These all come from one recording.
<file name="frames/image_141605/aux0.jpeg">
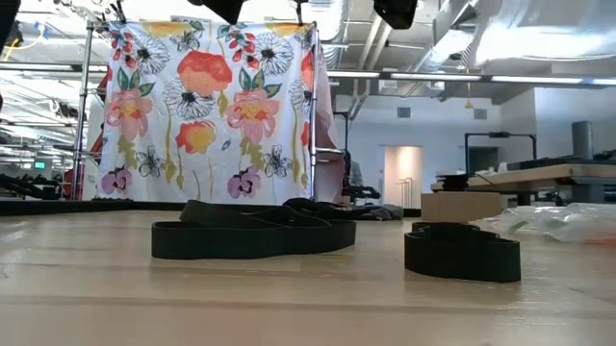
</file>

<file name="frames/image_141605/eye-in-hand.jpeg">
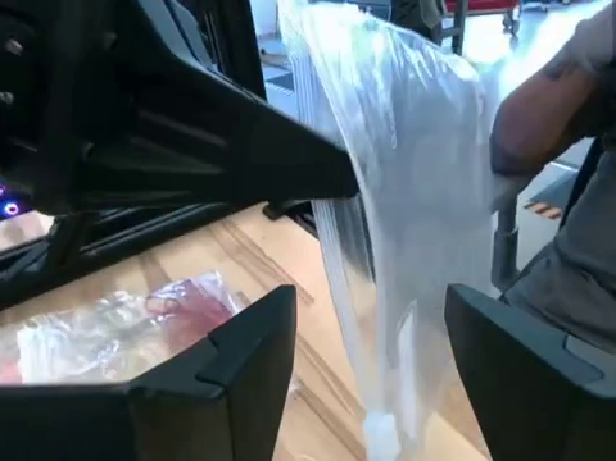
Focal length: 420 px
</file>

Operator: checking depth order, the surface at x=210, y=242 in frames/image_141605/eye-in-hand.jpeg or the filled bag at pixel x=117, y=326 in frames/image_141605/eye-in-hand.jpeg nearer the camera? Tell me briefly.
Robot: Should be the filled bag at pixel x=117, y=326 in frames/image_141605/eye-in-hand.jpeg.
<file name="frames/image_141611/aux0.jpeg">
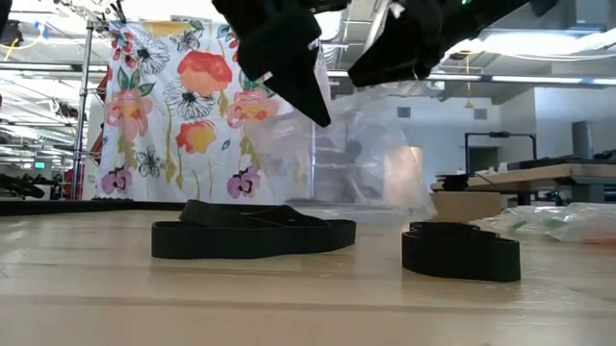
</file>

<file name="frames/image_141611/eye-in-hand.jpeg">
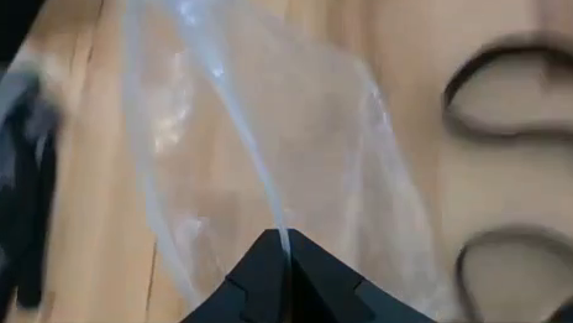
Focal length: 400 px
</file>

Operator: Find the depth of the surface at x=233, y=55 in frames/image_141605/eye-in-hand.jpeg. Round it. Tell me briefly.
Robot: Roughly 41 cm from the viewpoint.
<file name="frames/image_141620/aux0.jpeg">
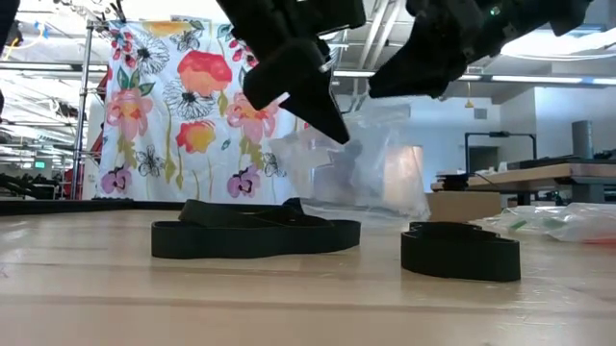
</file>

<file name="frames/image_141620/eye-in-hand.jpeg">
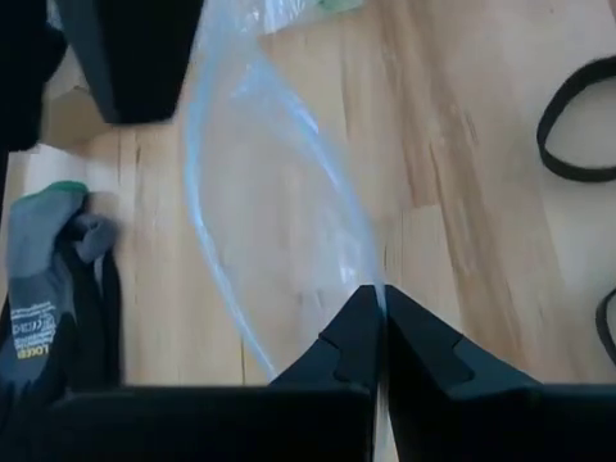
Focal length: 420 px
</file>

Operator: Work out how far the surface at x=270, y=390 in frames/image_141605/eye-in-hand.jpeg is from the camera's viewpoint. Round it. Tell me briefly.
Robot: 8 cm or so.
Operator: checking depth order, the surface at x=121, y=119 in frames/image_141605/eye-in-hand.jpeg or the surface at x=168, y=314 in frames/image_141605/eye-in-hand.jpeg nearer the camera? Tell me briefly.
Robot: Going with the surface at x=121, y=119 in frames/image_141605/eye-in-hand.jpeg.
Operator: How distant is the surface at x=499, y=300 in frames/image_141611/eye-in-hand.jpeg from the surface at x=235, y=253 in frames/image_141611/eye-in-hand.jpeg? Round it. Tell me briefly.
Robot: Around 13 cm.
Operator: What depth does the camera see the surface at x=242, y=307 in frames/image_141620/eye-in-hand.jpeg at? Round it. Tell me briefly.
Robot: Depth: 25 cm.
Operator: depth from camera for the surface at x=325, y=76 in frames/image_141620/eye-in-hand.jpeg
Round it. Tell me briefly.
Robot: Close to 25 cm.
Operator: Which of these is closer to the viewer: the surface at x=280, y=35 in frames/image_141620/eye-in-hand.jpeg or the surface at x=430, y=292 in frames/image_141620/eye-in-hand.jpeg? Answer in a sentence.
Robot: The surface at x=430, y=292 in frames/image_141620/eye-in-hand.jpeg is closest.
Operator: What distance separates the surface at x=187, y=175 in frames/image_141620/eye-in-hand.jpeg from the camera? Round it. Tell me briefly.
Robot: Roughly 30 cm.
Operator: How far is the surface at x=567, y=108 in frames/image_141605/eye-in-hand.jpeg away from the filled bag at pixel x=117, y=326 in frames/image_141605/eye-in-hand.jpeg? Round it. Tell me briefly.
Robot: About 59 cm apart.
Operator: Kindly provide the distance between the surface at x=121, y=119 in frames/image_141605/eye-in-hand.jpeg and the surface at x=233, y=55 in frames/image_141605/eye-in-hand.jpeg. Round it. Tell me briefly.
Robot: Just about 33 cm.
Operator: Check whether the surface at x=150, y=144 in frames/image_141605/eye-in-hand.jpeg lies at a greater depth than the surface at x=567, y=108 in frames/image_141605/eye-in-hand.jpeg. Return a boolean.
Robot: False
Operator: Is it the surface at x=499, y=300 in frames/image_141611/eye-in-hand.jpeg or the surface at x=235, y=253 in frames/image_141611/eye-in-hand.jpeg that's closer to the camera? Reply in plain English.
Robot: The surface at x=499, y=300 in frames/image_141611/eye-in-hand.jpeg, by the look of it.
